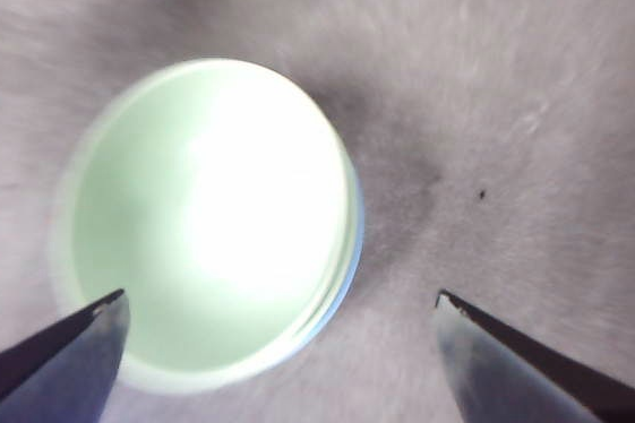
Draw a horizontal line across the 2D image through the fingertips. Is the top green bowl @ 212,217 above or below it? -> above
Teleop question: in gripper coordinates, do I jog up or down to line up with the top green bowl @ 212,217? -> down
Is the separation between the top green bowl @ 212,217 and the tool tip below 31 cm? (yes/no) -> yes
